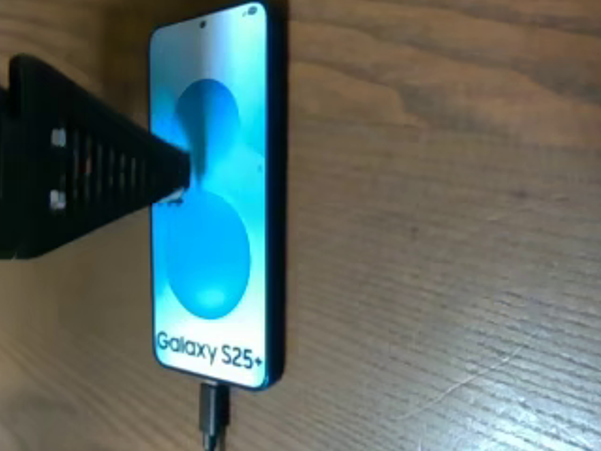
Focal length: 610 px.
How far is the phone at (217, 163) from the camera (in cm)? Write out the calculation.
True size ≈ 15.6 cm
Edge pixels: (217, 10), (217, 378)
Apparent size = 378 − 10 = 368 px
Depth = focal length × true size / apparent size = 610 × 15.6 / 368 = 25.9 cm
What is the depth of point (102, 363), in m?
0.340
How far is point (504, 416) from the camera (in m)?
0.203
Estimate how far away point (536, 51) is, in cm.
18.5
